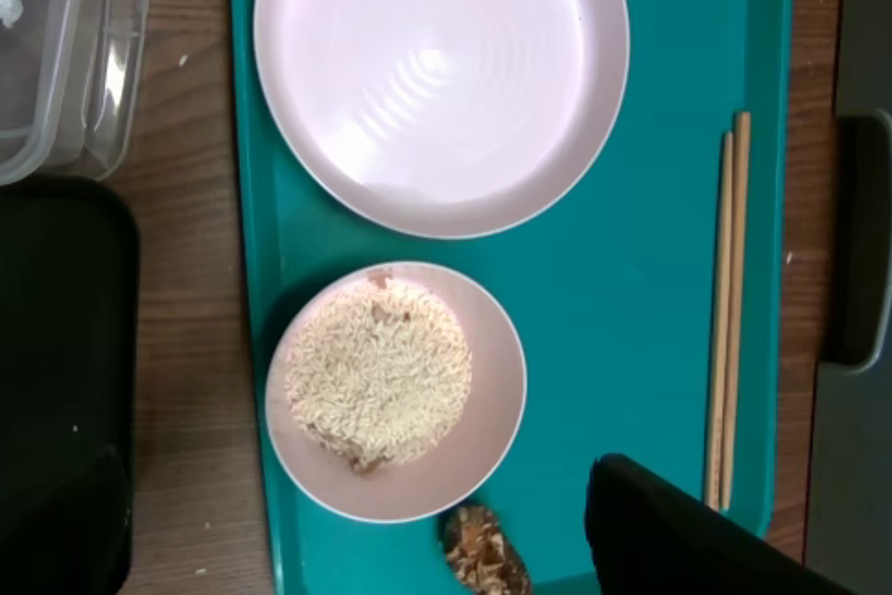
estimated width of the white bowl @ (408,492): 0.120 m.
range to the white bowl @ (408,492): 0.288 m.
